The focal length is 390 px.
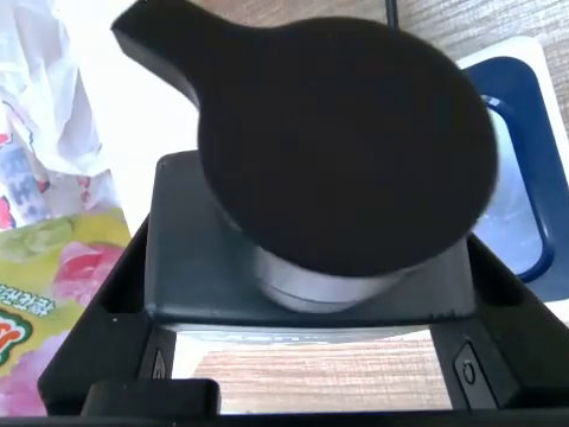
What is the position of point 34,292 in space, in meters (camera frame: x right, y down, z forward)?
(-0.144, 0.046, 0.213)

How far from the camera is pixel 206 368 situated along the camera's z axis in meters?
0.290

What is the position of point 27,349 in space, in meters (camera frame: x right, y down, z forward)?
(-0.132, 0.070, 0.189)

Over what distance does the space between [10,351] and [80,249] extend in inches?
2.92

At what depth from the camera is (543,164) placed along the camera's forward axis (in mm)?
129

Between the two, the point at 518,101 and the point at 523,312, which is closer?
the point at 523,312

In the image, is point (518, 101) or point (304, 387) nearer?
point (518, 101)

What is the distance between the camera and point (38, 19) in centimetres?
27.1

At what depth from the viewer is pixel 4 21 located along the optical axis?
0.846ft

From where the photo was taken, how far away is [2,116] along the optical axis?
0.269 meters

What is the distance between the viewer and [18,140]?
297mm

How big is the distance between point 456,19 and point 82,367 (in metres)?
0.199

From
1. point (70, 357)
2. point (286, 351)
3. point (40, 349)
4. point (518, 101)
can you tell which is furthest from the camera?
point (286, 351)

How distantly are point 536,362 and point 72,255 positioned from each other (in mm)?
246

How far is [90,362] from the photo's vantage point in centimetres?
7.1

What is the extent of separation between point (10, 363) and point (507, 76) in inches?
9.59

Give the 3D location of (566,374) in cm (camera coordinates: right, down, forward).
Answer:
(5.1, 2.9, 7.3)

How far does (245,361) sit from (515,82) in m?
0.230

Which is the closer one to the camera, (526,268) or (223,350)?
(526,268)

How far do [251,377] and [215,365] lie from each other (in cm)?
3.1

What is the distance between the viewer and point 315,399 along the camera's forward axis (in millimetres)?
256

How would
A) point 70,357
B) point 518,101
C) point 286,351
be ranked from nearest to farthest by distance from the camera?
point 70,357
point 518,101
point 286,351

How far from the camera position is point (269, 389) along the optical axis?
0.269 meters
